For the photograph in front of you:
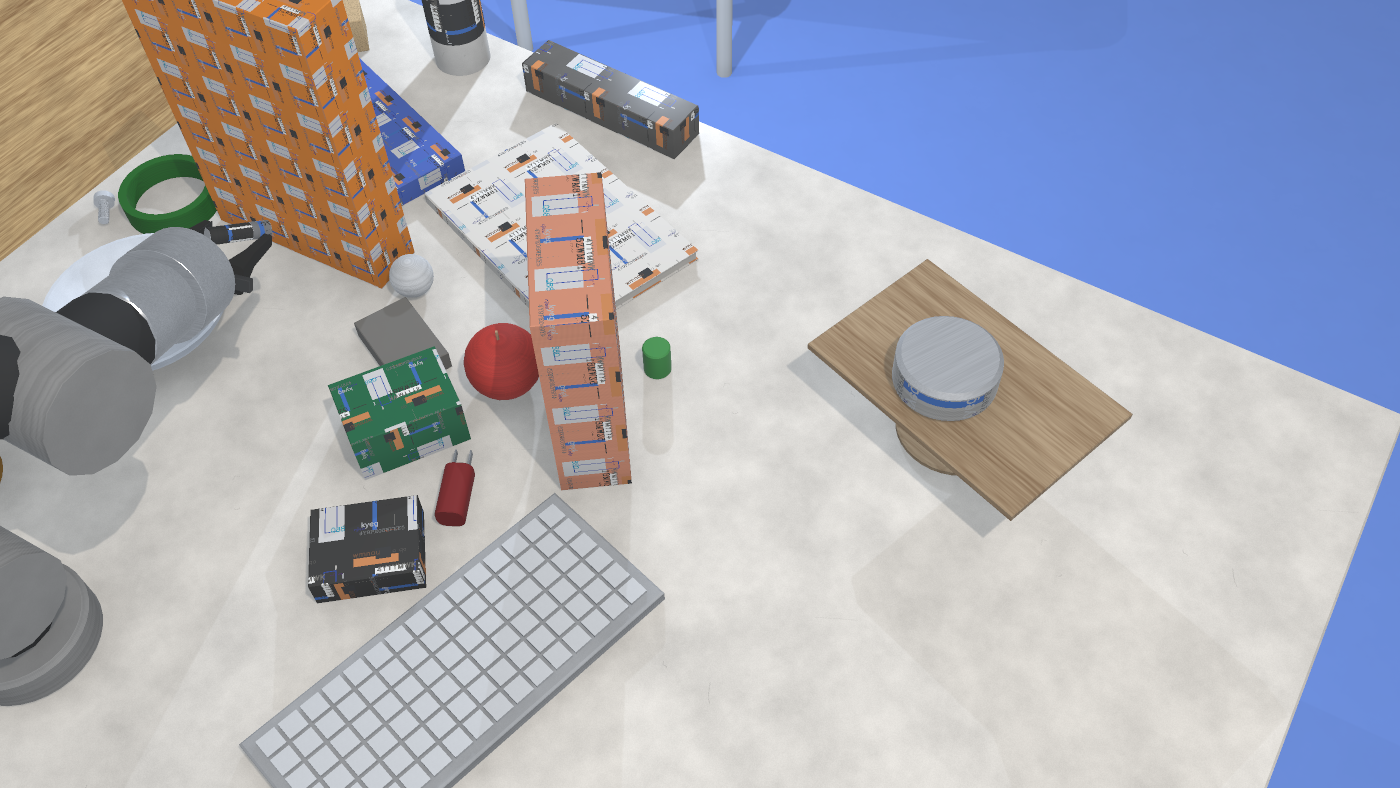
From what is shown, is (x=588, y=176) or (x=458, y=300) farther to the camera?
(x=458, y=300)

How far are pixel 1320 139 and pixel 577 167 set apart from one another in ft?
5.066

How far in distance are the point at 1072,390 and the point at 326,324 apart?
0.661m

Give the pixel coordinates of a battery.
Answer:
[238,232]

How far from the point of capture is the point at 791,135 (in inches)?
87.91

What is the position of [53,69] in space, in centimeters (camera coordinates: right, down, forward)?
(-74.8, -37.5, 146.6)

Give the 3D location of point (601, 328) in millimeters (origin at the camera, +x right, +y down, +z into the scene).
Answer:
(-69, -46, 890)

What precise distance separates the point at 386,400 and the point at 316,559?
14.3 cm

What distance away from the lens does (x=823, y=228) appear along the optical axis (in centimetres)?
122.6

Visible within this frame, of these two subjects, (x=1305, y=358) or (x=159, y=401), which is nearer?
(x=159, y=401)

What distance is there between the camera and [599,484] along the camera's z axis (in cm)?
105.1

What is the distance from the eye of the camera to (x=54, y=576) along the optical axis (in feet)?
2.980

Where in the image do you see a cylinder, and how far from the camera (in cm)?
(656, 357), 109.5 cm

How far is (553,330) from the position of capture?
886mm

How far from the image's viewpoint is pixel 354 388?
1.053 m

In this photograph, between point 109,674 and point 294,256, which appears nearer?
point 109,674

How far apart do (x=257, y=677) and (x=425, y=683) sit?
0.134 meters

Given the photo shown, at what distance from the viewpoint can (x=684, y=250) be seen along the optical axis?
3.918 ft

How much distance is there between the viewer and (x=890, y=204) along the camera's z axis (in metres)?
1.244
